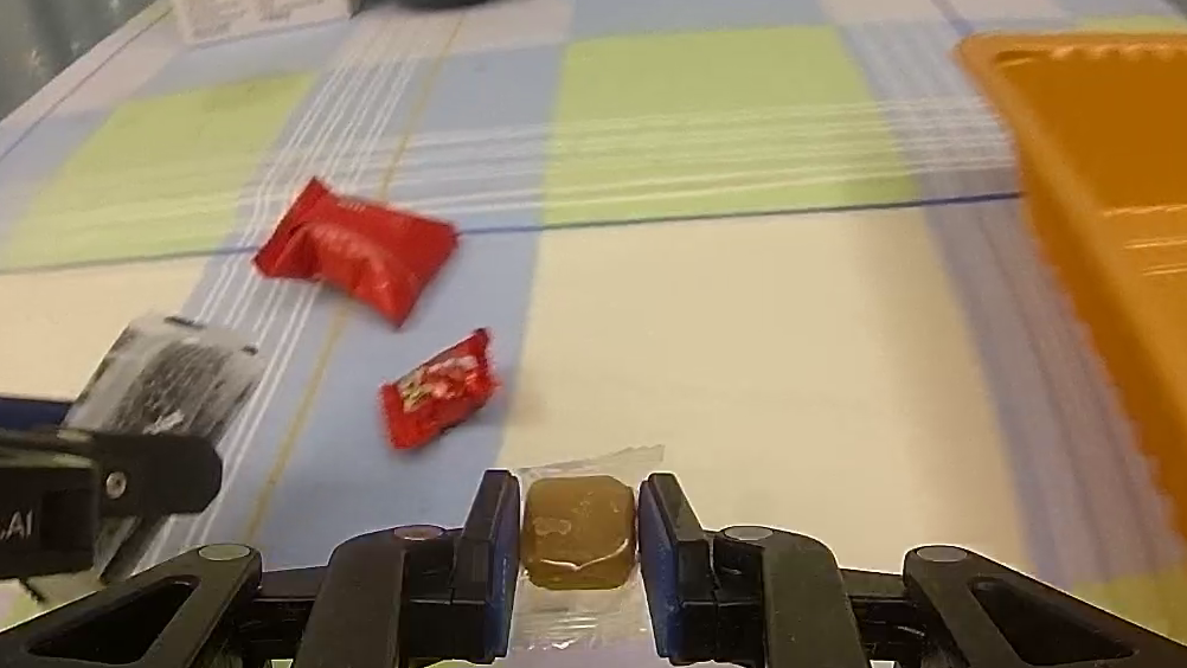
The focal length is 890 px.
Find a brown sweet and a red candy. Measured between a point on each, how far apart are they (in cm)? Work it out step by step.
Brown sweet: pixel (577, 519), depth ≈ 13.0 cm
Red candy: pixel (373, 251), depth ≈ 31.4 cm
Gap across the image ≈ 8.7 cm
Depth gap = 31.4 − 13.0 = 18.4 cm
Straight-line distance = √(gap across the image² + depth gap²) = √(8.7² + 18.4²) = 20.4 cm
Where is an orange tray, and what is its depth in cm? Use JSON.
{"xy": [1175, 161], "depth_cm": 29.0}
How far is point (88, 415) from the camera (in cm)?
19.2
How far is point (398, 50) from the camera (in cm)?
51.2
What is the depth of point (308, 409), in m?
0.284
